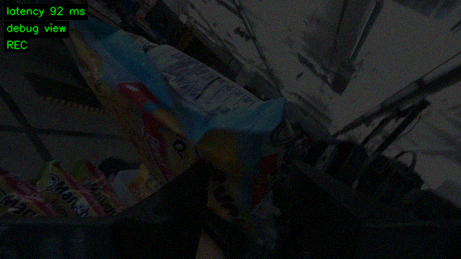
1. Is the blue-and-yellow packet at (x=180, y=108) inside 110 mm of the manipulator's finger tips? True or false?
True
